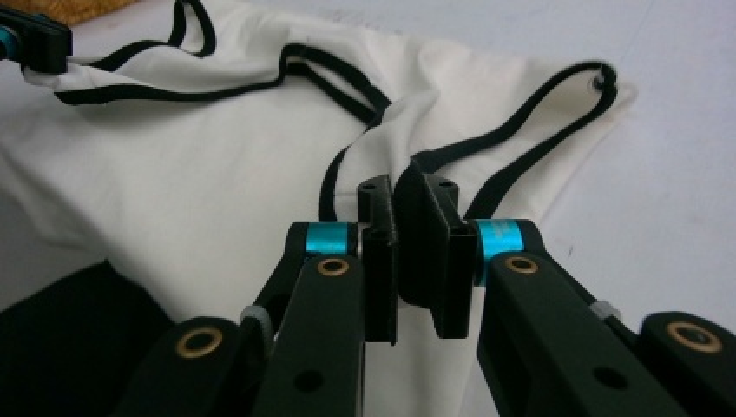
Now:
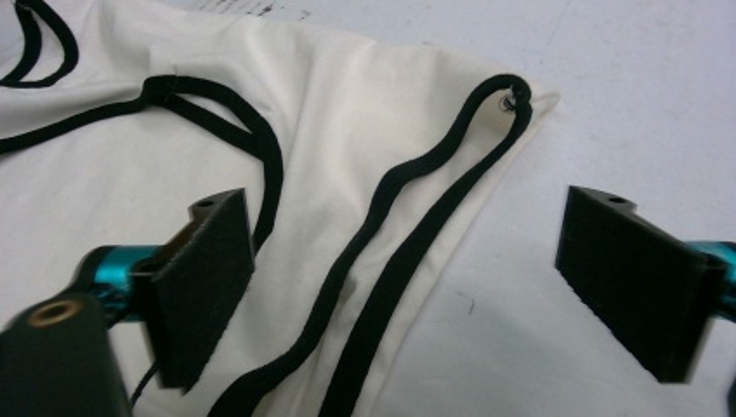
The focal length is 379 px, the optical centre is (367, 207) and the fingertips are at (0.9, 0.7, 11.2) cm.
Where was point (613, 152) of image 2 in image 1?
[689, 145]
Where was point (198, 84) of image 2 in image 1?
[324, 56]
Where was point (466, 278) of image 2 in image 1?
[563, 229]
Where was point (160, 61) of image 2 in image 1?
[297, 34]
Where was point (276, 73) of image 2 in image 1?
[385, 65]
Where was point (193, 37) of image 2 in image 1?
[322, 27]
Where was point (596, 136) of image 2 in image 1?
[671, 133]
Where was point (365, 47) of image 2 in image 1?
[460, 50]
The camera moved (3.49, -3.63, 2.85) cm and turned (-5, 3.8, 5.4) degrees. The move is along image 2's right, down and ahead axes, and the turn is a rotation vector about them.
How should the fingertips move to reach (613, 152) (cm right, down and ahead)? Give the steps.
In image 1: (689, 145)
Lens distortion: small
Without the rotation = (689, 145) rotated by (5, -3.8, -5.4) degrees = (646, 86)
Parallax in y = 86 − 152 = -66 px
Pixels from centre = 86 − 207 = -121 px
Depth = (focal length × move down − pixels from centre × move ahead) ÷ parallax = (379 × (-3.63) − (-121) × 2.85) ÷ (-66) = (-1375.77 − (-344.85)) ÷ (-66) = -1030.92 ÷ (-66) = 15.6 cm
Right of the camera ≈ 10.3 cm
Down from the camera ≈ -2.4 cm
Offset = (right, down, depth) − fingertips = (10.3, -2.4, 15.6) − (0.9, 0.7, 11.2) = (9.4, -3.1, 4.4) cm
Between the fingers? no
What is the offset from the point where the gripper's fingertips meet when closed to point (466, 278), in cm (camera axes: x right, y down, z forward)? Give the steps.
In image 1: (563, 229)
Lens distortion: small
Without the rotation = (563, 229) rotated by (5, -3.8, -5.4) degrees = (532, 179)
Parallax in y = 179 − 278 = -99 px
Pixels from centre = 179 − 207 = -28 px
Depth = (focal length × move down − pixels from centre × move ahead) ÷ parallax = (379 × (-3.63) − (-28) × 2.85) ÷ (-99) = (-1375.77 − (-79.8)) ÷ (-99) = -1295.97 ÷ (-99) = 13.1 cm
Right of the camera = (x − centre x) × depth ÷ focal length = (466 − 367) × 13.1 ÷ 379 = 3.4 cm
Down from the camera = (y − centre y) × depth ÷ focal length = (278 − 207) × 13.1 ÷ 379 = 2.5 cm
Offset = (right, down, depth) − fingertips = (3.4, 2.5, 13.1) − (0.9, 0.7, 11.2) = (2.5, 1.8, 1.9) cm
Between the fingers? no
